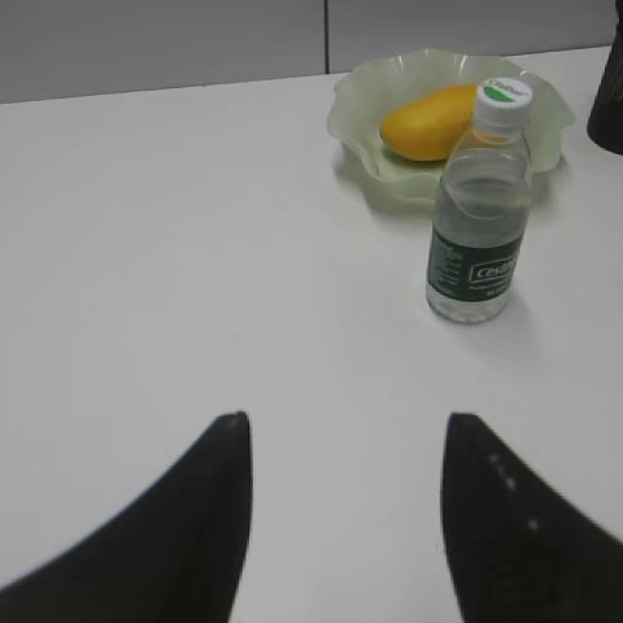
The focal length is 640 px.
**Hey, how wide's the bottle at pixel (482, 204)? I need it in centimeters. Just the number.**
5.5

